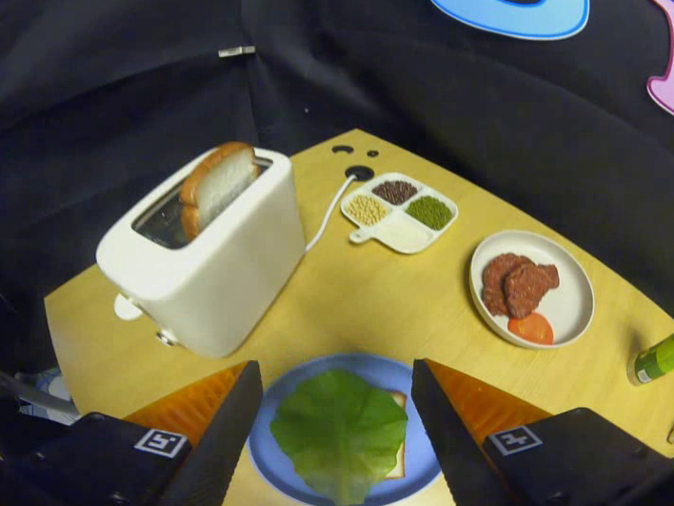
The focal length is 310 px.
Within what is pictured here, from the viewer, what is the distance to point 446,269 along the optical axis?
41.2 centimetres

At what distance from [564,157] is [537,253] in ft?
0.659

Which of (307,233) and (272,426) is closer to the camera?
(272,426)

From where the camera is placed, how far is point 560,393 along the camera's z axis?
272 millimetres

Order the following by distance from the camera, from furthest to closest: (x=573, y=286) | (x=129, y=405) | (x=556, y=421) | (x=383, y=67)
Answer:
(x=383, y=67) > (x=573, y=286) > (x=129, y=405) > (x=556, y=421)

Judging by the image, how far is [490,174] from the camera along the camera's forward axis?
21.78 inches

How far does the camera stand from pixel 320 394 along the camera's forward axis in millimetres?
269

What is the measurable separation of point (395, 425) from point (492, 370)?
14.3 centimetres

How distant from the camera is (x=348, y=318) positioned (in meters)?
0.360

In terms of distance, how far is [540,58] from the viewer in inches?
12.30

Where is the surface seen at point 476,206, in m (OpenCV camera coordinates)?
(0.248, -0.094, 0.512)

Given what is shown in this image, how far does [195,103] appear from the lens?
686 millimetres

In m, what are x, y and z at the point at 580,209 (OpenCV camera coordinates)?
(0.444, -0.088, 0.439)

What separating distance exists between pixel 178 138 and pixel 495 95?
77.0 centimetres

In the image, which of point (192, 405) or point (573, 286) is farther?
point (573, 286)

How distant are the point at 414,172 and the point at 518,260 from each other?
294 mm

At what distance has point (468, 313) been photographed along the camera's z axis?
36.2 centimetres

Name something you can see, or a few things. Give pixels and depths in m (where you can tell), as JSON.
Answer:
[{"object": "blue plate", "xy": [296, 479]}, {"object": "toaster", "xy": [215, 260], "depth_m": 0.237}, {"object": "leaf", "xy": [339, 434], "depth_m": 0.237}, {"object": "slice", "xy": [216, 186], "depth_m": 0.240}]
